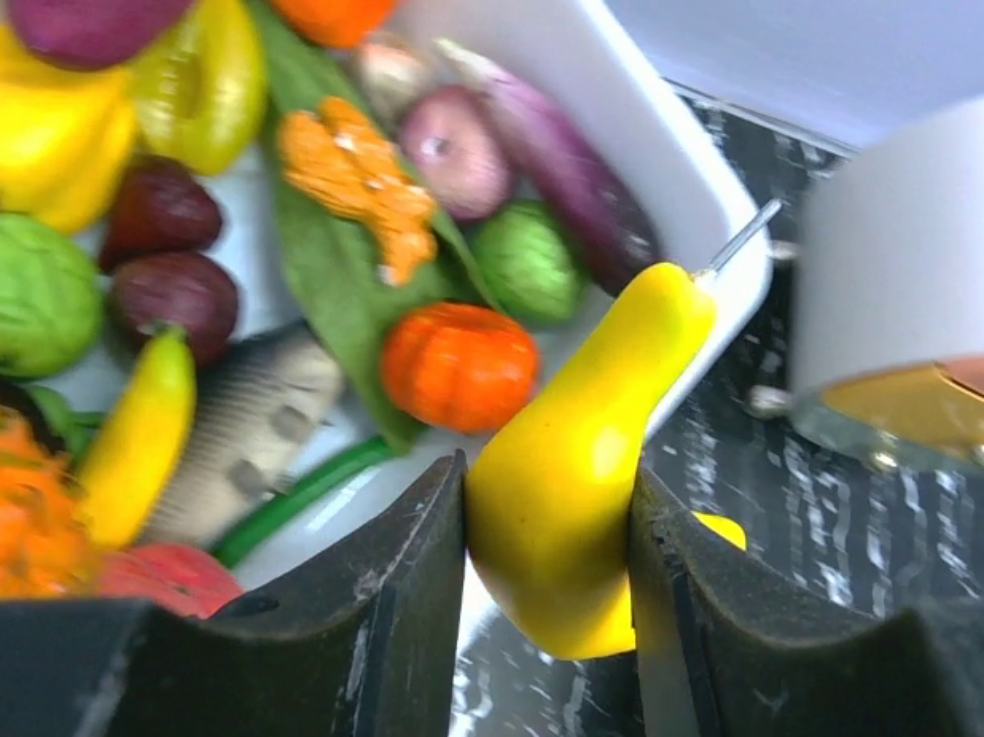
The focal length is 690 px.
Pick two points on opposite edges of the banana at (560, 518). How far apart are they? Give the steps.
Physical span ≈ 6.8 cm
Edge pixels: (531, 638), (615, 302)
Span in the image = √((615 - 531)² + (638 - 302)²) = 346 px
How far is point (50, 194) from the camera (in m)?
0.278
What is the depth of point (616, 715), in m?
0.430
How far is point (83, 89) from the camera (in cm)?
27.9
